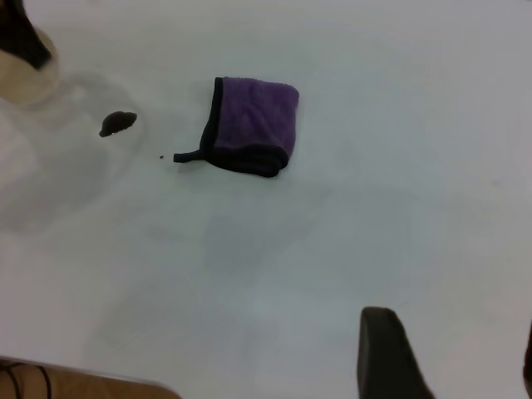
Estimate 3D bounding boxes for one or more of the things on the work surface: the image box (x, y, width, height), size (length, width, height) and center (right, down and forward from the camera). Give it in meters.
purple cloth: [174, 77, 125, 100], [0.126, 0.123, 0.024], [-0.026, -0.087, 0.590] m

